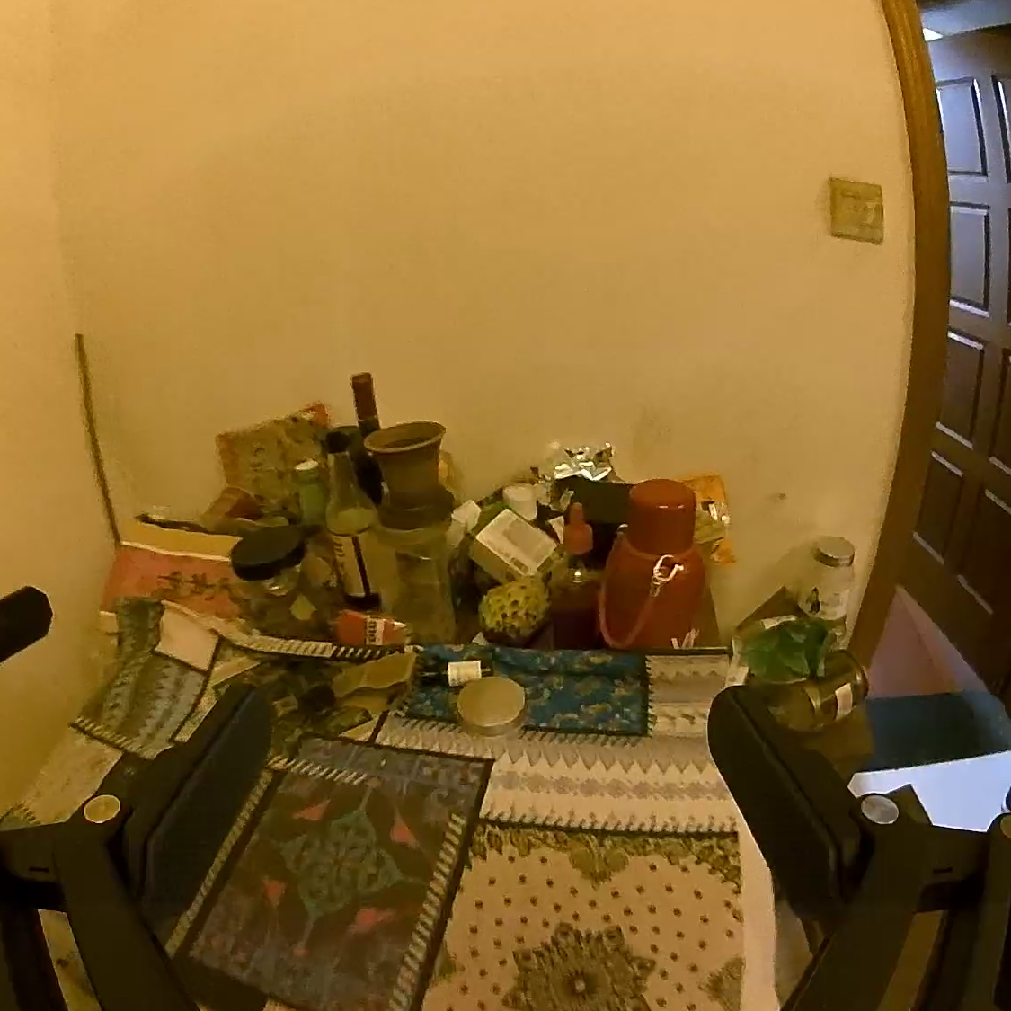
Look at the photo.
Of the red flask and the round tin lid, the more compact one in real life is the round tin lid.
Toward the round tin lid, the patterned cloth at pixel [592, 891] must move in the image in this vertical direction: up.
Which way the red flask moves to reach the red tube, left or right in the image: left.
